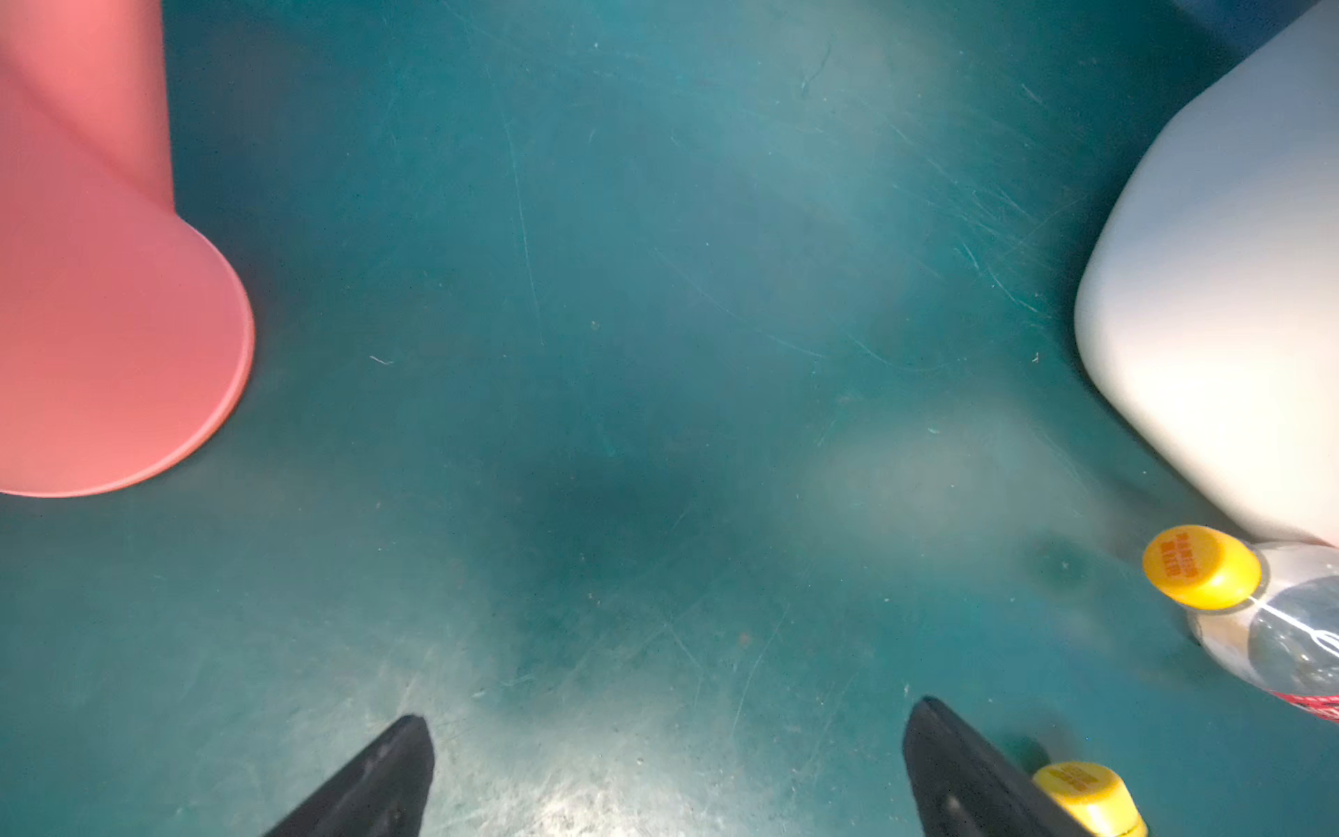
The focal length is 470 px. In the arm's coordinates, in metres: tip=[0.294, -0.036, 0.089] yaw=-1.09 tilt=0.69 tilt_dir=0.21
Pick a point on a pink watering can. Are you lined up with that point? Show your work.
Pink watering can: at (127, 326)
Spot straight below the gripper: (608, 646)
Gap right in the image ≈ -0.129 m
Gap up in the image ≈ 0.085 m
Image right, in the arm's axes = (cos(yaw), sin(yaw)) = (cos(-1.09), sin(-1.09)) = (0.462, -0.887)
Image up, in the arm's axes = (-sin(yaw), cos(yaw)) = (0.887, 0.462)
Move = gap right × image right + gap up × image up = -0.129 × (0.462, -0.887) + 0.085 × (0.887, 0.462) = (0.016, 0.154) m
New position = tip + move = (0.294, -0.036) + (0.016, 0.154) = (0.310, 0.118) m
Distance to move = √(0.016² + 0.154²) = 0.155 m
Lined up (within 0.02 m)? 0.155 ≥ 0.02, so no
